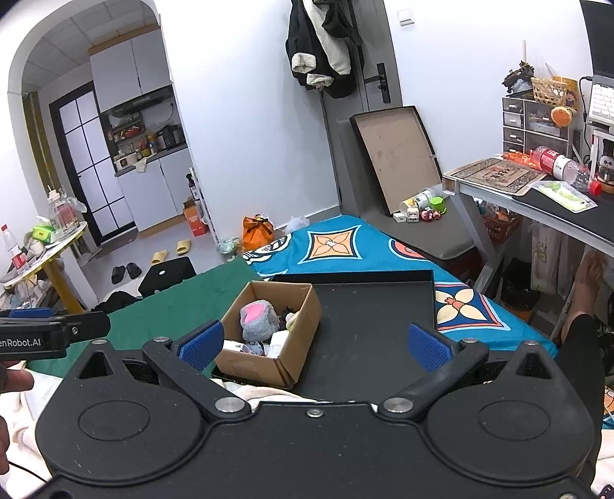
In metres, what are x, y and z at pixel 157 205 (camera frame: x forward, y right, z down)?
(2.578, -1.607, -0.488)

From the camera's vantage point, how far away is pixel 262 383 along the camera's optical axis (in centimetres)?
46.4

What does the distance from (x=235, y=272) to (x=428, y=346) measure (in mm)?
823

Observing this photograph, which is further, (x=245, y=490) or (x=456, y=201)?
(x=456, y=201)

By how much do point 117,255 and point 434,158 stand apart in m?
2.877

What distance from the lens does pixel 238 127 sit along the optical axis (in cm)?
159.4

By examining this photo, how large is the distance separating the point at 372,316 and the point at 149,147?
2997mm

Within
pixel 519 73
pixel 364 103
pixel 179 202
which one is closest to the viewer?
pixel 519 73

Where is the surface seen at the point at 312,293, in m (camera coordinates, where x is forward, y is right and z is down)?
(0.559, -0.005, 0.079)

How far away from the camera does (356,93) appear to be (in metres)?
1.401

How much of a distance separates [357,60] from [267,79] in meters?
0.594

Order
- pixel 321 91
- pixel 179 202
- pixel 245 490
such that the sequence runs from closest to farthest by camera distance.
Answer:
pixel 245 490 < pixel 321 91 < pixel 179 202

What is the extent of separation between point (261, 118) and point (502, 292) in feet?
5.242

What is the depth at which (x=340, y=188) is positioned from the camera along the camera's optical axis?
2074mm

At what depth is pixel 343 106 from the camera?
1.570 metres

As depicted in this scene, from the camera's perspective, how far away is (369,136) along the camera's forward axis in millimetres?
1017

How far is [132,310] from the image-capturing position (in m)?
0.788

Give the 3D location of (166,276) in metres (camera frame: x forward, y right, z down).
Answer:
(1.388, -0.798, 0.122)

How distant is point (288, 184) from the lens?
189.3 centimetres

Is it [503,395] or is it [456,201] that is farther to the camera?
[456,201]

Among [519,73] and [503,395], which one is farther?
[519,73]

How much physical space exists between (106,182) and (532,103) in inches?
143.64

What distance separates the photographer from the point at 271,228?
1.738 meters
